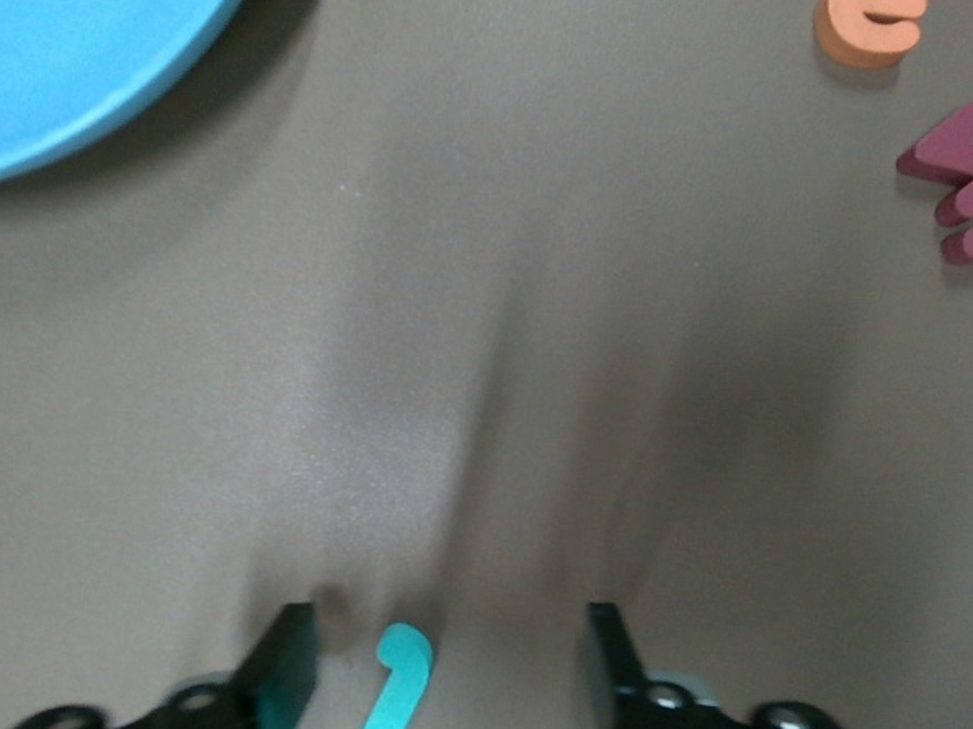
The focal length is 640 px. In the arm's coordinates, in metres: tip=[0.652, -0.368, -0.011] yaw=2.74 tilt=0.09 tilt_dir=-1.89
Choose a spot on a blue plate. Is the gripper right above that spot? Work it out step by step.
Blue plate: at (62, 66)
Where the gripper would land: (450, 627)
Offset right in the picture ≈ -0.099 m
Offset up in the picture ≈ 0.151 m
Picture right, in the arm's axes = (cos(yaw), sin(yaw)) = (cos(2.74), sin(2.74)) = (-0.920, 0.391)
Picture up, in the arm's axes = (-sin(yaw), cos(yaw)) = (-0.391, -0.920)
Move = offset right × picture right + offset up × picture up = -0.099 × (-0.920, 0.391) + 0.151 × (-0.391, -0.920) = (0.032, -0.178) m
Goal = tip + move = (0.652, -0.368) + (0.032, -0.178) = (0.684, -0.546) m
Distance to move = √(0.032² + (-0.178)²) = 0.181 m
Lined up (within 0.02 m)? 0.181 ≥ 0.02, so no
